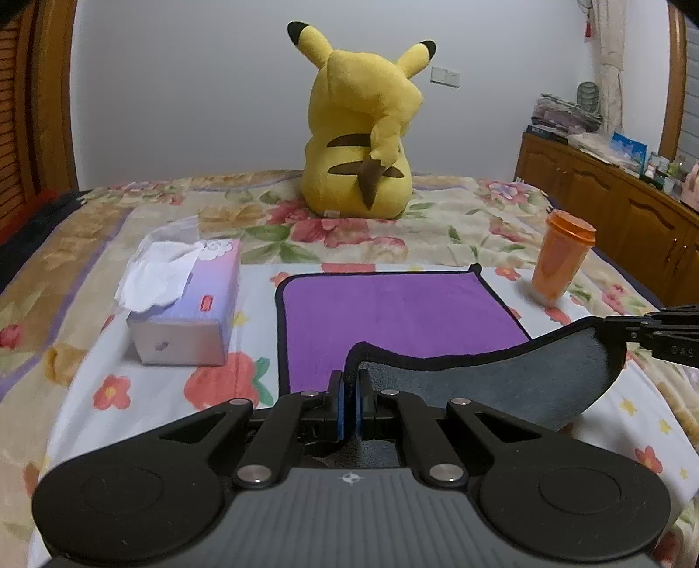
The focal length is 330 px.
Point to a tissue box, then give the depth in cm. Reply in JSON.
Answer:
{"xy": [188, 306], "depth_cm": 25.1}

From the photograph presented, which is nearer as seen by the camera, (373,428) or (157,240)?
(373,428)

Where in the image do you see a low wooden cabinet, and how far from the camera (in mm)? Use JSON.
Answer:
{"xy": [612, 196], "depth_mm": 1054}

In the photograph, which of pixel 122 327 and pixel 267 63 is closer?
pixel 122 327

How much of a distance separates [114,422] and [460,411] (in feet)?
0.866

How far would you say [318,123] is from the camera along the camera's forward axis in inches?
23.74

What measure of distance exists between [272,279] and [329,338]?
13.0 cm

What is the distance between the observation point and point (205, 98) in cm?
118.0

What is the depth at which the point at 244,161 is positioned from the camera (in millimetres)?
1417

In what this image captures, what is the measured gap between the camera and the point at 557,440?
0.064 metres

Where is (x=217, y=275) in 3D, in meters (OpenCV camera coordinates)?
(-0.130, -0.025, 0.294)

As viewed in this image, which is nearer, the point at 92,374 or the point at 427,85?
the point at 92,374

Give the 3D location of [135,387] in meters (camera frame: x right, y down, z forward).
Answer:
(-0.194, 0.076, 0.236)

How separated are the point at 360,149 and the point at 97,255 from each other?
19.96 inches

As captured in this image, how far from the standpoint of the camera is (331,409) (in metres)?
0.101

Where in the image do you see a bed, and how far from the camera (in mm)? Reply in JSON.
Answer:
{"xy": [459, 227], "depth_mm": 665}

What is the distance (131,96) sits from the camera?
41.15 inches

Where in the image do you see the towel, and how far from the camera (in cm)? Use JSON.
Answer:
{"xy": [393, 315], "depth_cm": 36.3}

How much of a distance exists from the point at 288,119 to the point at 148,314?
55.49 inches

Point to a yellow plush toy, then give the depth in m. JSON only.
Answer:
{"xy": [362, 130], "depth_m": 0.560}

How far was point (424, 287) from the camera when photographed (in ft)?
1.369

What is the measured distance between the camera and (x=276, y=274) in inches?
16.26
